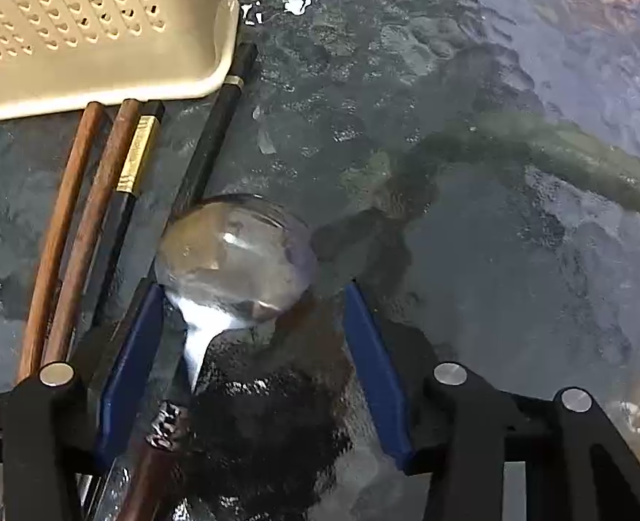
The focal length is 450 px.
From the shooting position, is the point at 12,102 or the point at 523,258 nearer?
the point at 523,258

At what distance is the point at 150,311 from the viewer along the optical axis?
0.344ft

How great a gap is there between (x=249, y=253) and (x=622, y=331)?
127mm

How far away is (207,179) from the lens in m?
0.153

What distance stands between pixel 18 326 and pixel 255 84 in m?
0.132

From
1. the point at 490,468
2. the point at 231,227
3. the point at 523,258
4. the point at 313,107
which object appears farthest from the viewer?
the point at 313,107

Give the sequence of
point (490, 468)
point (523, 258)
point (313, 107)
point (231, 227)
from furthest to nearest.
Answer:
point (313, 107)
point (523, 258)
point (231, 227)
point (490, 468)

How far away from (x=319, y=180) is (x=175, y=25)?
0.238ft

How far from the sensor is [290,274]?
0.389ft

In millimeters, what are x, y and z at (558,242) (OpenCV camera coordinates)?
(82, -2, 139)

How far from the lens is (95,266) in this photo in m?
0.140

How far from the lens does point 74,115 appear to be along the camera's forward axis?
166 mm

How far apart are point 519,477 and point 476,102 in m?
0.132

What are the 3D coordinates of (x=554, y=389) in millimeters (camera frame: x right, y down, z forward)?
(74, 43, 125)

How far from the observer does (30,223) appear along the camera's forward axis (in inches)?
5.91

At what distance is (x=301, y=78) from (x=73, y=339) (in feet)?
0.422

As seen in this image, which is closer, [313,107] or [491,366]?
[491,366]

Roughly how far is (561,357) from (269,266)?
0.097 metres

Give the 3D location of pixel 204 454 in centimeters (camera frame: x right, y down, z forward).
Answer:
(-3.2, 6.0, 12.4)

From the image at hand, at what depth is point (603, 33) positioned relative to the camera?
0.551 ft

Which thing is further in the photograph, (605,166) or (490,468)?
(605,166)

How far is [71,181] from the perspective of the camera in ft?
0.482

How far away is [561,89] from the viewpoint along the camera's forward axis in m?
0.159
